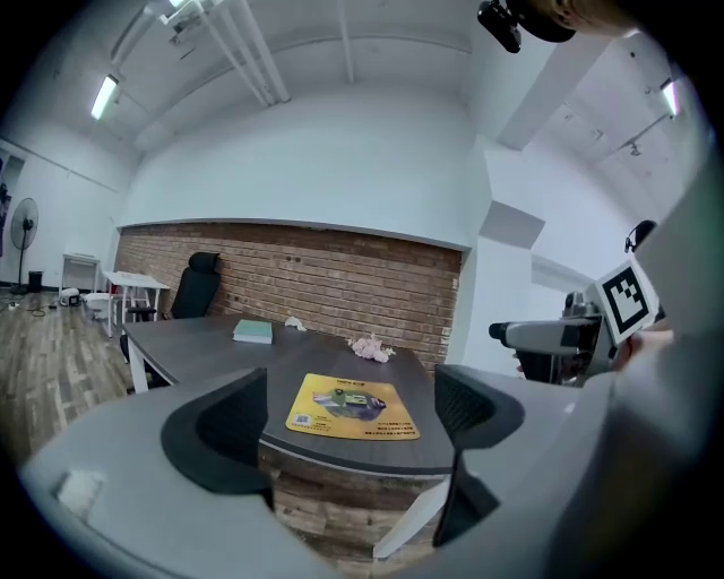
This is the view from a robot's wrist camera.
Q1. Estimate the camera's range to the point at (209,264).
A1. I'd say 1.031m.

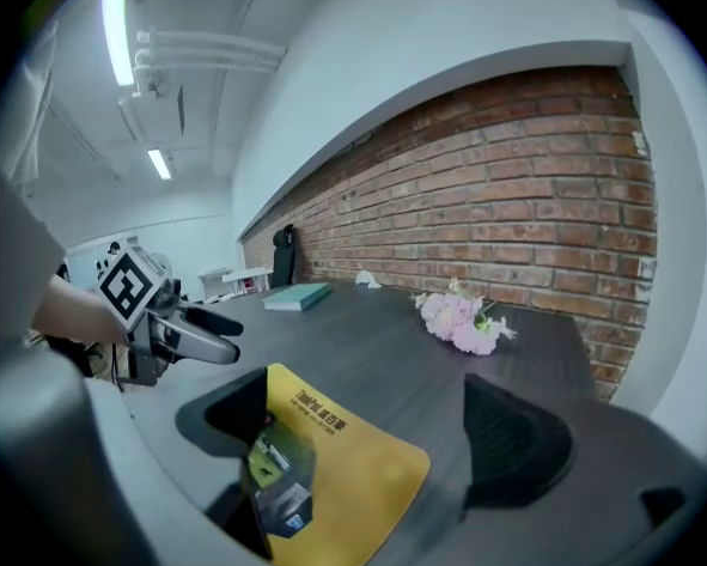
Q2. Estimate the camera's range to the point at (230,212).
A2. I'd say 3.817m.

